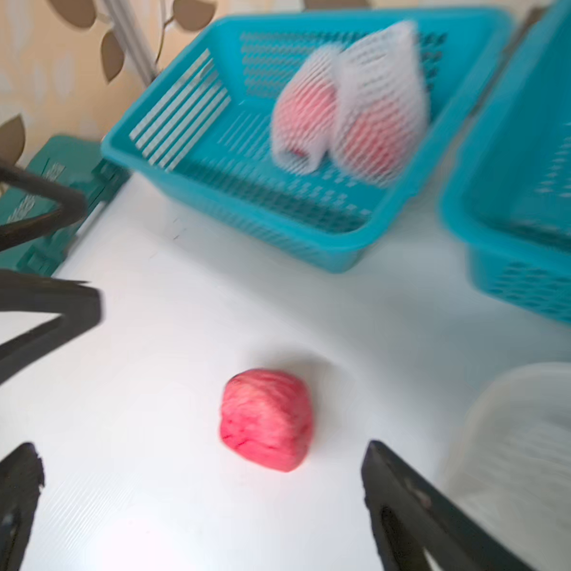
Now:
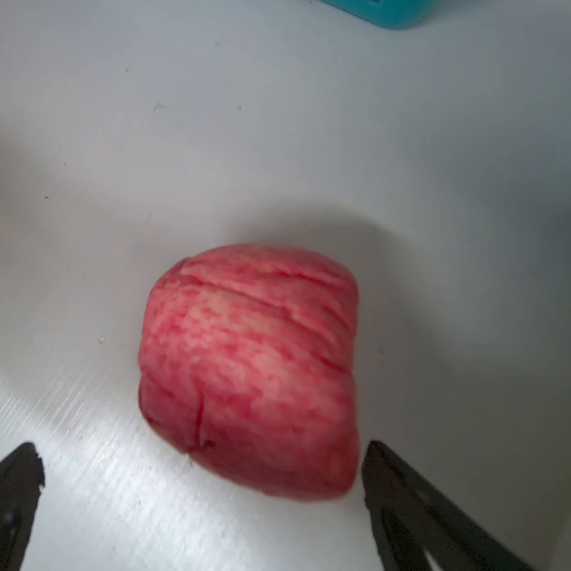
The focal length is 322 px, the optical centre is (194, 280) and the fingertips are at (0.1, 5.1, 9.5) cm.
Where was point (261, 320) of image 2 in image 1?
[261, 392]
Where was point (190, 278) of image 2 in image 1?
[239, 379]
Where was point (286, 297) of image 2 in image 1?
[270, 385]
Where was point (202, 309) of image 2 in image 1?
[243, 389]
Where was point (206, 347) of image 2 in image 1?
[244, 402]
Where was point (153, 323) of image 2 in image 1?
[226, 395]
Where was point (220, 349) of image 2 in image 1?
[248, 402]
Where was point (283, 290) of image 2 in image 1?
[269, 383]
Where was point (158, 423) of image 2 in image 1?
[225, 435]
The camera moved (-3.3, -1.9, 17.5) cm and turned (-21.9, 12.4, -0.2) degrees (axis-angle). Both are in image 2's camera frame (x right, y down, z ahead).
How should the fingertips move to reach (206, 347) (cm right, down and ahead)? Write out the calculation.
Same point in image 1: (244, 402)
Lens distortion: small, but non-square pixels can throw off triangulation
Depth ~ 9.6 cm
Right of the camera = (x - centre x) * depth / focal length = (206 - 194) * 9.6 / 322 = 0.4 cm
Down from the camera = (y - centre y) * depth / focal length = (347 - 280) * 9.6 / 322 = 2.0 cm
Offset = (right, down, depth) - fingertips = (0.4, 2.0, 9.6) - (0.1, 5.1, 9.5) = (0.3, -3.1, 0.1) cm
Is that point where the fingertips would close? no
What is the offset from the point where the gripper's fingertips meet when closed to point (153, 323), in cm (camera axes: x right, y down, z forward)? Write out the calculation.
Same point in image 1: (226, 395)
Lens distortion: small, but non-square pixels can throw off triangulation
Depth ~ 10.5 cm
Right of the camera = (x - centre x) * depth / focal length = (153 - 194) * 10.5 / 322 = -1.3 cm
Down from the camera = (y - centre y) * depth / focal length = (323 - 280) * 10.5 / 322 = 1.4 cm
Offset = (right, down, depth) - fingertips = (-1.3, 1.4, 10.5) - (0.1, 5.1, 9.5) = (-1.4, -3.7, 1.0) cm
Is that point where the fingertips would close? no
